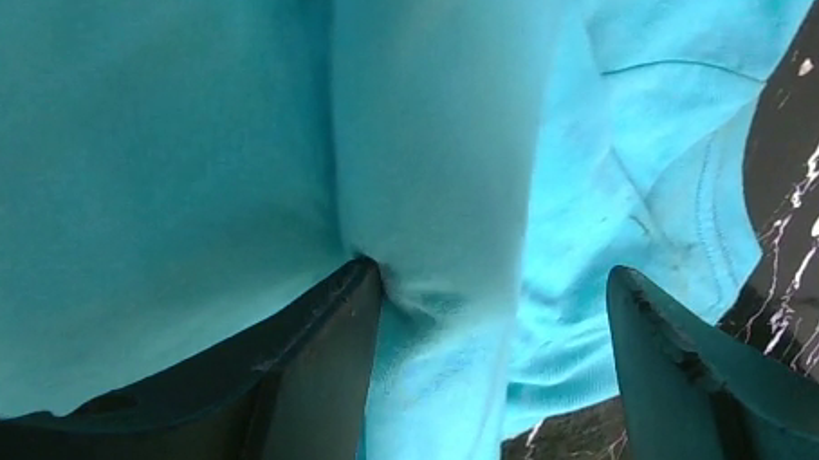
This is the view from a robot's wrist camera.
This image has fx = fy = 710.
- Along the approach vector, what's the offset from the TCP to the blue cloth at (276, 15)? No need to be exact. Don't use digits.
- three centimetres
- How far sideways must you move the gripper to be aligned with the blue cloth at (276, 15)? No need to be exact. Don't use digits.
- four centimetres to the left
